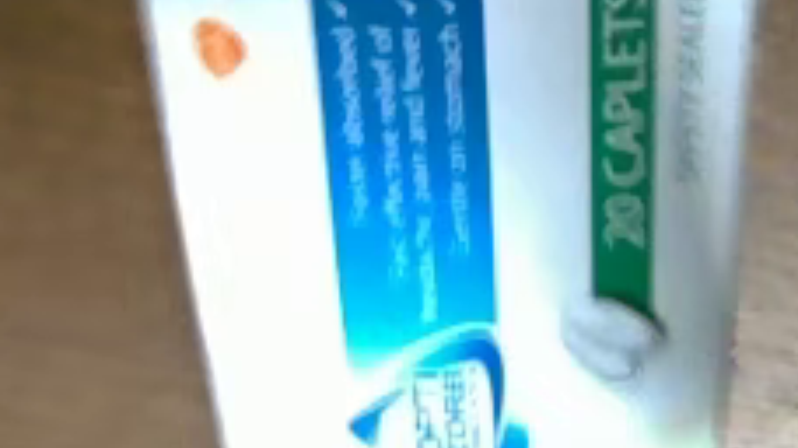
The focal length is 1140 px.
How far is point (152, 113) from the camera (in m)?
0.126
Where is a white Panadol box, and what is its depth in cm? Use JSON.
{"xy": [453, 78], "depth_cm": 8.3}
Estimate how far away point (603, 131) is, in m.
0.084
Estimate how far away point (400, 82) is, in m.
0.083
